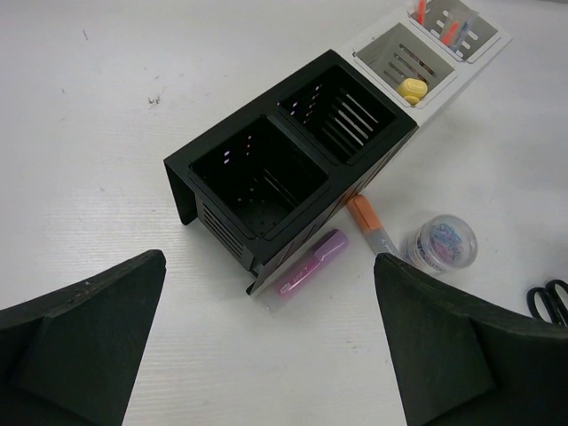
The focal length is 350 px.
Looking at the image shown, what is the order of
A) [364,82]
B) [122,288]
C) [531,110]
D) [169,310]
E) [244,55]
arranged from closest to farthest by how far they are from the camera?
[122,288] → [364,82] → [169,310] → [244,55] → [531,110]

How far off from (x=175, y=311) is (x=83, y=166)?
187 millimetres

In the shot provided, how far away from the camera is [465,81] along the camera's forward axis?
33.3 centimetres

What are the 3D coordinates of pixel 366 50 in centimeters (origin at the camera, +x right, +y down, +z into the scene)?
(8.3, -16.3, 33.3)

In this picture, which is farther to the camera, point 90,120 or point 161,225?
point 90,120

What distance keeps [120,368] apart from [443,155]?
457 millimetres

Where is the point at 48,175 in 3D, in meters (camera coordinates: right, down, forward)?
(-0.244, -0.045, 0.361)

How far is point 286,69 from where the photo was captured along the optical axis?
46.8 cm

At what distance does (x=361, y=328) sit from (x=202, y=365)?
0.161 m

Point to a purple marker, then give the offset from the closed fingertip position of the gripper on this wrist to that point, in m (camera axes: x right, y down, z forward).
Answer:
[311, 264], offset (0.038, 0.030, 0.209)

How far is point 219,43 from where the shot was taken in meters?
0.465

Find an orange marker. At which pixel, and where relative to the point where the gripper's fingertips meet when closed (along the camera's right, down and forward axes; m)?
(368, 223), offset (0.103, -0.012, 0.235)

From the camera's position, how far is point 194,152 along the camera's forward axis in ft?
0.840

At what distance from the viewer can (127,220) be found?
357 mm

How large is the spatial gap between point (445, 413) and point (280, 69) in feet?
1.499

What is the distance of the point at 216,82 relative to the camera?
0.440 metres

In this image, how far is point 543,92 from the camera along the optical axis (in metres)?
0.537

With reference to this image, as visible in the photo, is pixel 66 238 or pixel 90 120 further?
pixel 90 120

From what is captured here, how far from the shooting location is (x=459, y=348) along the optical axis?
7.9 cm
